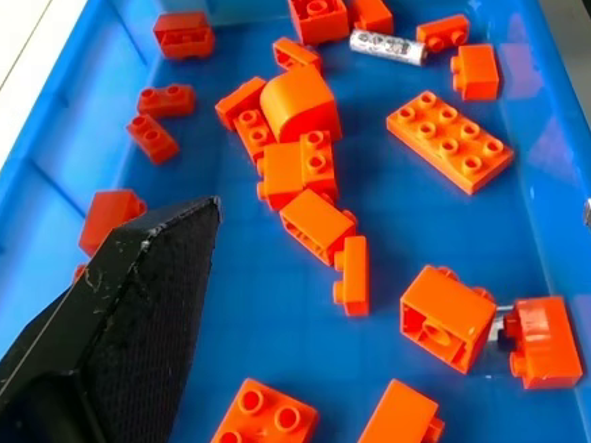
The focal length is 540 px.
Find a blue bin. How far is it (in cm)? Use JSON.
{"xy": [515, 241], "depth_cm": 23.4}
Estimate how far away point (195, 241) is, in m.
0.09
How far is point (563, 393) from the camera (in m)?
0.19
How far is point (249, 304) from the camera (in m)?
0.23
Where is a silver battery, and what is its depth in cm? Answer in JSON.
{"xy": [380, 45], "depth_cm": 30.9}
